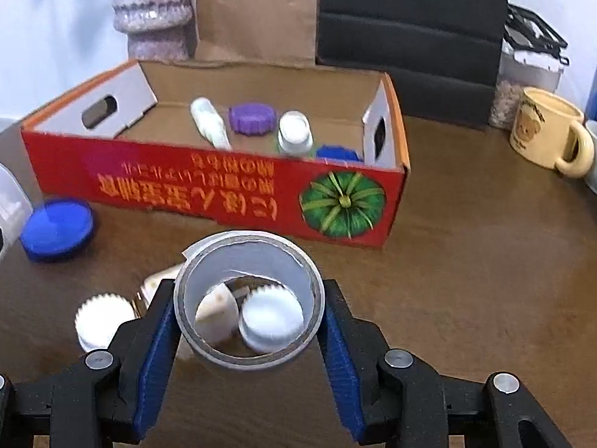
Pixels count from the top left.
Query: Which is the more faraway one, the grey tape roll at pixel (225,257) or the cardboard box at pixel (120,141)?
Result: the cardboard box
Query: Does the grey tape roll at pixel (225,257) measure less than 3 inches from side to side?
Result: yes
